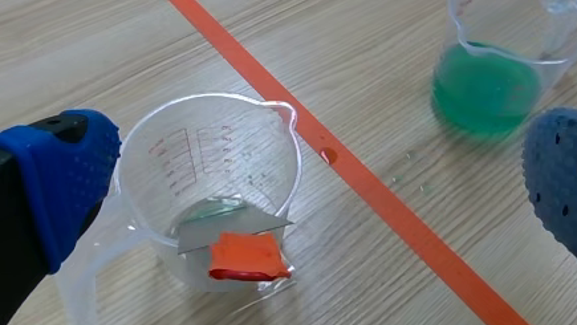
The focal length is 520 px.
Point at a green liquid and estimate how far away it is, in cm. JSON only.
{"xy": [483, 93], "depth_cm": 35.2}
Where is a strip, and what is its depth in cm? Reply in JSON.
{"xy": [495, 312], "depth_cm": 30.0}
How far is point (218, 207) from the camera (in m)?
0.329
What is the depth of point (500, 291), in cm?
30.8
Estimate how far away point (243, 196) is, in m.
0.335
